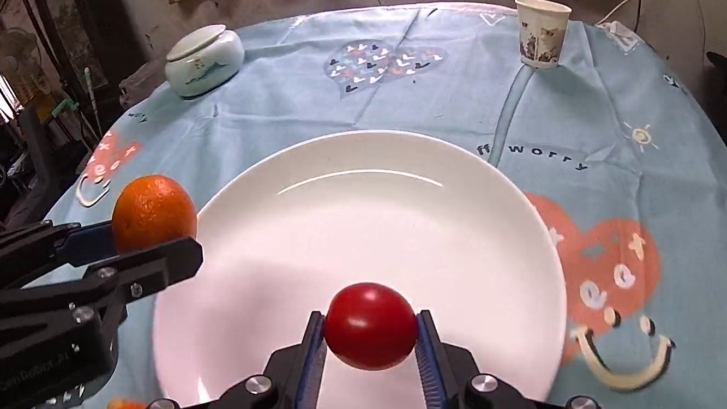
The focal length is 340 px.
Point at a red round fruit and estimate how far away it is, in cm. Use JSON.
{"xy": [369, 322], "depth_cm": 10.5}
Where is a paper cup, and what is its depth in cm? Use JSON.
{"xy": [541, 19], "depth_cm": 29.4}
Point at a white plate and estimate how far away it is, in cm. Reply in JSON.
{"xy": [411, 213], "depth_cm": 23.6}
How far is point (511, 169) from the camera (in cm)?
25.4
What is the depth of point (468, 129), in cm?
29.1
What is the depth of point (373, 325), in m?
0.105
